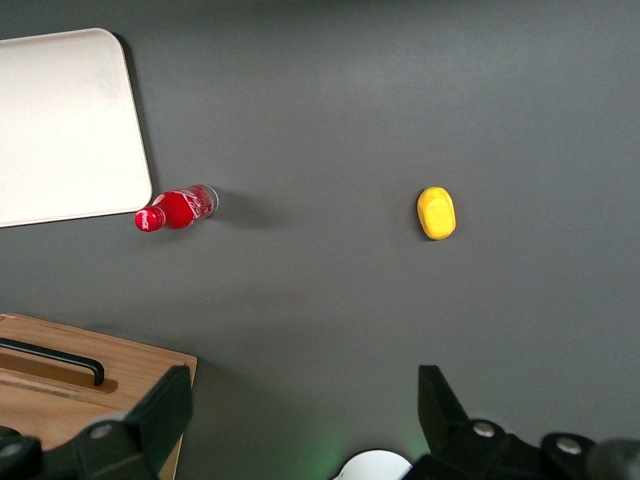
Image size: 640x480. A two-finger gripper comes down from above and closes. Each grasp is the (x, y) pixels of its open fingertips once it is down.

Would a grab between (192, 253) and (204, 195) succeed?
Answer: No

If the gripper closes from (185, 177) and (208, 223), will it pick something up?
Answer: No

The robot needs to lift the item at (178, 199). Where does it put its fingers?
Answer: [[154, 194], [171, 233]]

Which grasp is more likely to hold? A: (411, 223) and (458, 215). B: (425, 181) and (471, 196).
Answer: A

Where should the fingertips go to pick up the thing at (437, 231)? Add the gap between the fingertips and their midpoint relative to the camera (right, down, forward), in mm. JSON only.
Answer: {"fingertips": [[411, 218], [456, 206]], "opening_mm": 71, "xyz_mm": [169, -44, 596]}

